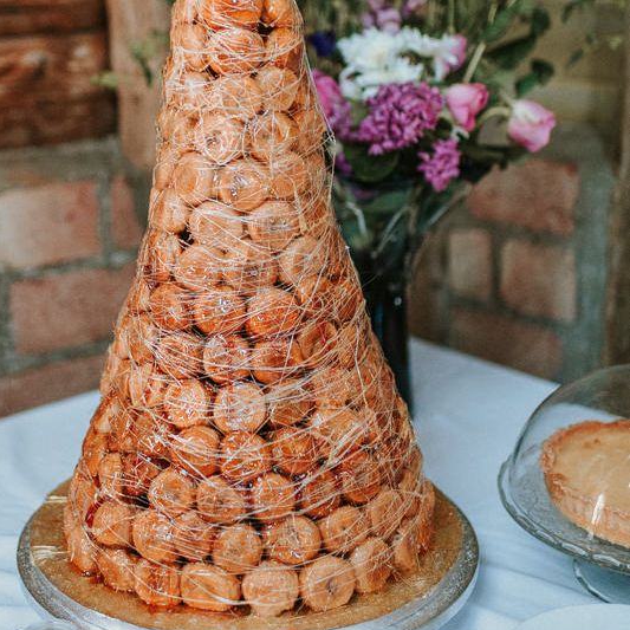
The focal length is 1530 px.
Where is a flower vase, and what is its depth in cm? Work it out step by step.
Pixel: (390, 254)
Edge pixels: (388, 183), (411, 410)
Apparent size = sqrt((411 - 388)**2 + (410 - 183)**2) = 228 px
Actual size ~ 25.9 cm
Distance from the camera = focal length * actual size / apparent size = 1530 * 25.9 / 228 = 173.8 cm
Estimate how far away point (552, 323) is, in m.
2.360
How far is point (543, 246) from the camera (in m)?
2.330
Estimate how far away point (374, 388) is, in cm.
135.9
